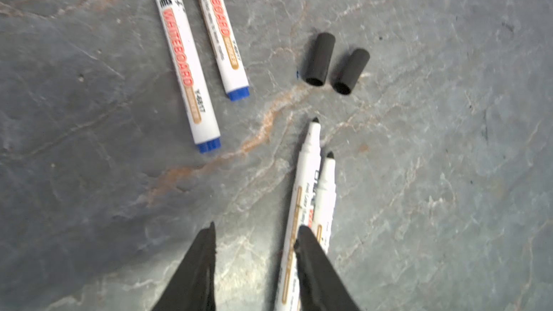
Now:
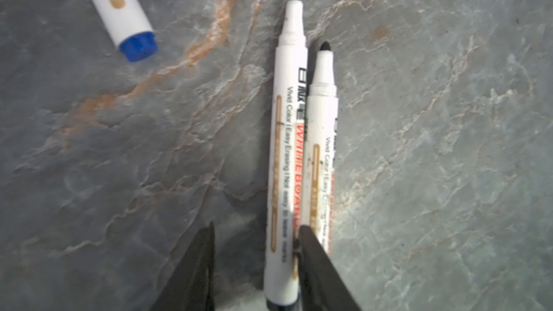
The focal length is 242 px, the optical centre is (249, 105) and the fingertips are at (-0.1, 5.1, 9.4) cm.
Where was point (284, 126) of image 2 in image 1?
[302, 209]
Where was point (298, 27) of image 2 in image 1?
[316, 141]
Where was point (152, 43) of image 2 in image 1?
[218, 143]
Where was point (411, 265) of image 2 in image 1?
out of view
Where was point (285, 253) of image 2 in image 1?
[292, 305]
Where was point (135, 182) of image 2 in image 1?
[192, 236]
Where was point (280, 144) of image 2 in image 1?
[297, 221]
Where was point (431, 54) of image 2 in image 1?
[393, 166]
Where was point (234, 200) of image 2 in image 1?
[257, 259]
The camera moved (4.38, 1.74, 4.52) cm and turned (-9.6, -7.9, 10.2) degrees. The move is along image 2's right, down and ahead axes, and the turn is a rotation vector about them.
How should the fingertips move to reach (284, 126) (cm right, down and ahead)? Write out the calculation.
Same point in image 1: (302, 209)
Lens distortion: small
With the camera's turn undone = (302, 209) rotated by (9.6, 7.9, -10.2) degrees = (349, 154)
Parallax in x = 349 − 284 = 65 px
Pixels from centre = 349 − 249 = 100 px
Depth = (focal length × move right − pixels from centre × move ahead) / parallax = (242 × 4.38 − 100 × 4.52) / 65 = (1059.96 − 452) / 65 = 607.96 / 65 = 9.4 cm
Right of the camera = (x − centre x) × depth / focal length = (284 − 249) × 9.4 / 242 = 1.4 cm
Down from the camera = (y − centre y) × depth / focal length = (126 − 105) × 9.4 / 242 = 0.8 cm
Offset = (right, down, depth) − fingertips = (1.4, 0.8, 9.4) − (-0.1, 5.1, 9.4) = (1.5, -4.3, 0.0) cm
Would closing now pinch that exact spot? no
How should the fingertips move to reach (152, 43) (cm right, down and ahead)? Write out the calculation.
Same point in image 1: (218, 143)
Lens distortion: small
With the camera's turn undone = (218, 143) rotated by (9.6, 7.9, -10.2) degrees = (255, 104)
Parallax in x = 255 − 152 = 103 px
Pixels from centre = 255 − 249 = 6 px
Depth = (focal length × move right − pixels from centre × move ahead) / parallax = (242 × 4.38 − 6 × 4.52) / 103 = (1059.96 − 27.12) / 103 = 1032.84 / 103 = 10.0 cm
Right of the camera ≈ -4.1 cm
Down from the camera ≈ -2.4 cm
Offset = (right, down, depth) − fingertips = (-4.1, -2.4, 10.0) − (-0.1, 5.1, 9.4) = (-4.0, -7.5, 0.6) cm
Would closing now pinch that exact spot? no
